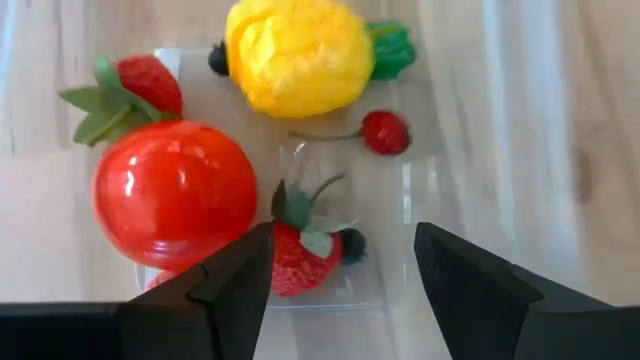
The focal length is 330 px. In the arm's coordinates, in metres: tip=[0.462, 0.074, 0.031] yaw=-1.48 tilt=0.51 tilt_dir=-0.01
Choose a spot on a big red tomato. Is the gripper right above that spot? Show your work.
Big red tomato: pixel (171, 190)
Where the gripper would land: (343, 238)
Gap right in the image: about -0.058 m
Gap up in the image: about 0.016 m
Image right, in the arm's axes = (cos(yaw), sin(yaw)) = (cos(-1.48), sin(-1.48)) = (0.091, -0.996)
Image up, in the arm's axes = (-sin(yaw), cos(yaw)) = (0.996, 0.091)
Move = gap right * image right + gap up * image up = -0.058 * (0.091, -0.996) + 0.016 * (0.996, 0.091) = (0.011, 0.059) m
Target = tip + move = (0.462, 0.074) + (0.011, 0.059) = (0.473, 0.133) m
Length of the move = sqrt(0.011^2 + 0.059^2) = 0.060 m
Lined up (within 0.02 m)? 0.060 >= 0.02, so no
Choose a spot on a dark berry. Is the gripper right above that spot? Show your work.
Dark berry: pixel (350, 245)
Where the gripper would land: (343, 238)
Gap right in the image: about 0.004 m
Gap up in the image: about -0.003 m
Image right, in the arm's axes = (cos(yaw), sin(yaw)) = (cos(-1.48), sin(-1.48)) = (0.091, -0.996)
Image up, in the arm's axes = (-sin(yaw), cos(yaw)) = (0.996, 0.091)
Move = gap right * image right + gap up * image up = 0.004 * (0.091, -0.996) + (-0.003) * (0.996, 0.091) = (-0.003, -0.004) m
Target = tip + move = (0.462, 0.074) + (-0.003, -0.004) = (0.459, 0.070) m
Length of the move = sqrt((-0.003)^2 + (-0.004)^2) = 0.005 m
Lined up (within 0.02 m)? 0.005 < 0.02, so yes
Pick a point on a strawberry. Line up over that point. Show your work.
Strawberry: pixel (300, 254)
Where the gripper would land: (343, 238)
Gap right in the image: about -0.018 m
Gap up in the image: about -0.005 m
Image right, in the arm's axes = (cos(yaw), sin(yaw)) = (cos(-1.48), sin(-1.48)) = (0.091, -0.996)
Image up, in the arm's axes = (-sin(yaw), cos(yaw)) = (0.996, 0.091)
Move = gap right * image right + gap up * image up = -0.018 * (0.091, -0.996) + (-0.005) * (0.996, 0.091) = (-0.007, 0.017) m
Target = tip + move = (0.462, 0.074) + (-0.007, 0.017) = (0.455, 0.091) m
Length of the move = sqrt((-0.007)^2 + 0.017^2) = 0.018 m
Already lined up (within 0.02 m)? 0.018 < 0.02, so yes
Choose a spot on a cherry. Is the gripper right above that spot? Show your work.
Cherry: pixel (385, 132)
Where the gripper would land: (343, 238)
Gap right in the image: about 0.020 m
Gap up in the image: about 0.047 m
Image right, in the arm's axes = (cos(yaw), sin(yaw)) = (cos(-1.48), sin(-1.48)) = (0.091, -0.996)
Image up, in the arm's axes = (-sin(yaw), cos(yaw)) = (0.996, 0.091)
Move = gap right * image right + gap up * image up = 0.020 * (0.091, -0.996) + 0.047 * (0.996, 0.091) = (0.049, -0.016) m
Target = tip + move = (0.462, 0.074) + (0.049, -0.016) = (0.511, 0.058) m
Length of the move = sqrt(0.049^2 + (-0.016)^2) = 0.052 m
Lined up (within 0.02 m)? 0.052 >= 0.02, so no
